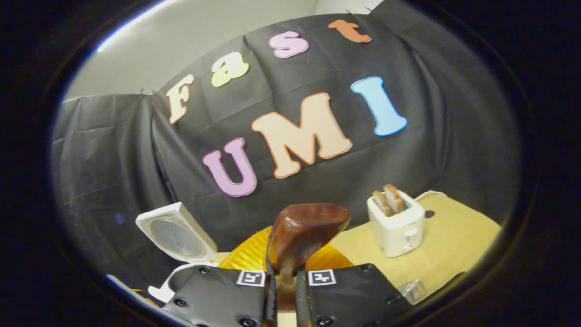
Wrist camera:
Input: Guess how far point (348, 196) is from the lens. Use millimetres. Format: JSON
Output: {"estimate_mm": 632}
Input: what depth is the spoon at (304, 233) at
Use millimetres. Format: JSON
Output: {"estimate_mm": 60}
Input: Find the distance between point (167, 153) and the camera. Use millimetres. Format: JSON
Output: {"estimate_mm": 674}
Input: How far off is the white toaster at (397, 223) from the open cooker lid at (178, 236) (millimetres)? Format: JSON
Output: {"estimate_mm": 572}
